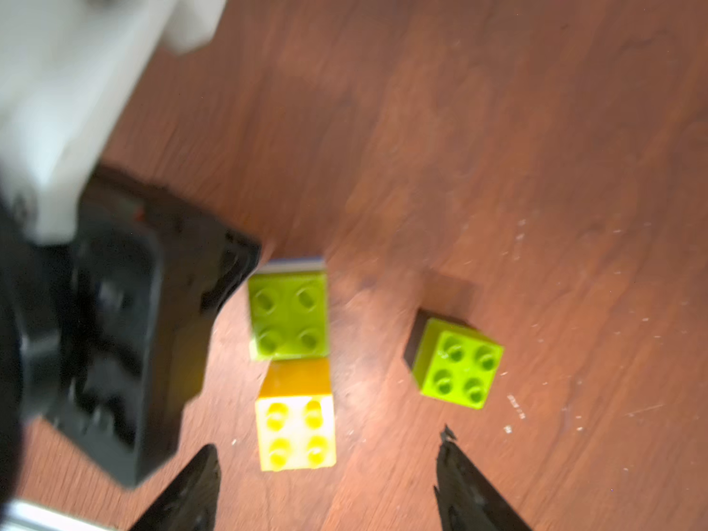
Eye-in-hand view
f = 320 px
<question>Tell me whether the jaws would still fall short of the lime green brick seen at column 287, row 298 once pushed 2.4 centimetres along their axis. True or false?</question>
<answer>True</answer>
<question>Determine, in the wrist camera frame, whether the TCP must shift up or down to point straight at the lime green brick seen at column 287, row 298.</question>
<answer>Up</answer>
<question>Would the hand remain short of the yellow brick seen at column 294, row 405 following a 7.8 centimetres forward move along its axis? True or false?</question>
<answer>False</answer>
<question>The yellow brick seen at column 294, row 405 sits on which side of the fingers, left or right?</question>
<answer>Left</answer>
